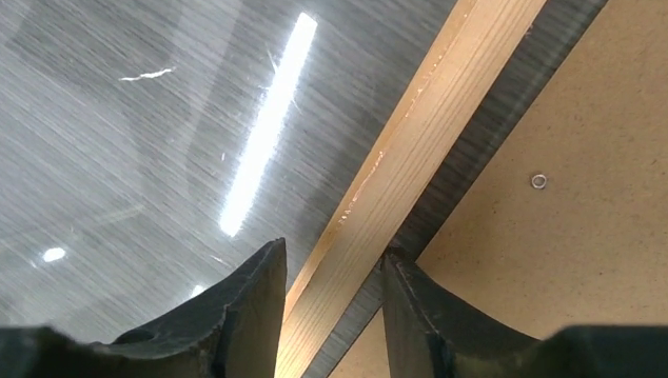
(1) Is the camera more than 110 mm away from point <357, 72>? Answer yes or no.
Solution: yes
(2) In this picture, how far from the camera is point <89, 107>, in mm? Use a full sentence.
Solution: The depth of point <89, 107> is 182 mm.
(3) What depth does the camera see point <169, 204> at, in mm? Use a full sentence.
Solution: Point <169, 204> appears at a camera distance of 179 mm.
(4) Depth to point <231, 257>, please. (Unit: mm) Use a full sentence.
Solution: The depth of point <231, 257> is 175 mm.
